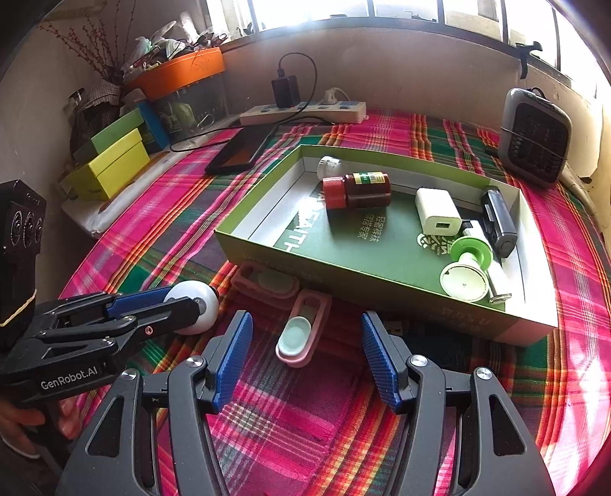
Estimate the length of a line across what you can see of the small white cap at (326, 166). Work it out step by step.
Real span ≈ 2.5 cm
Opposite edges: (316, 170), (341, 163)
Span in pixels = √((341 - 316)² + (170 - 163)²) = 26 px
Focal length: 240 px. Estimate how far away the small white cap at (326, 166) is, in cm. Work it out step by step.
Distance = focal length · real span / span in pixels = 240 · 2.5 / 26 = 23.1 cm
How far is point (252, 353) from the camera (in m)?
0.137
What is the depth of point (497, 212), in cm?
14.5
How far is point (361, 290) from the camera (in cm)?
12.9
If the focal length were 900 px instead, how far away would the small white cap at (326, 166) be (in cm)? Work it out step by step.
Distance = focal length · real span / span in pixels = 900 · 2.5 / 26 = 86.5 cm
